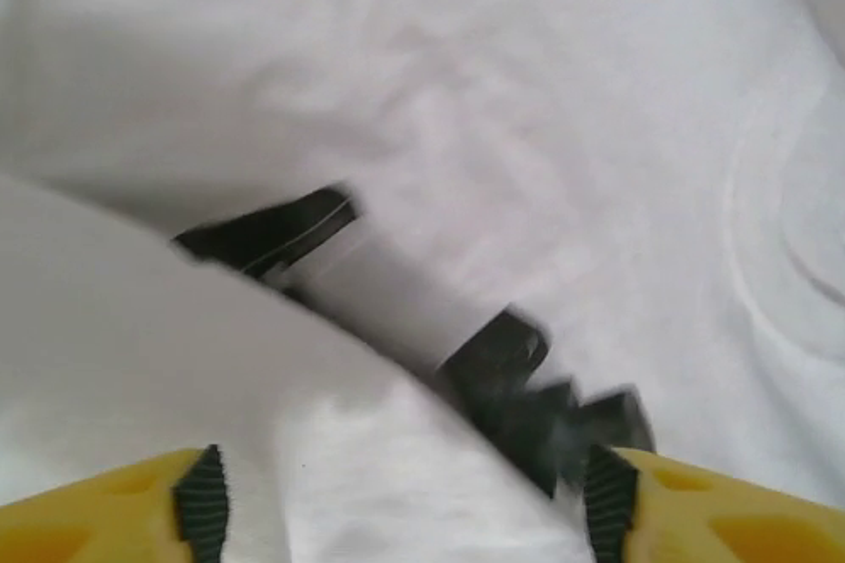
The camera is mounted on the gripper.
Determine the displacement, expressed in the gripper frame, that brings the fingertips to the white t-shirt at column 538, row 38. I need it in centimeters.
The fingertips need to go 4.8 centimeters right, 3.2 centimeters up and 17.2 centimeters forward.
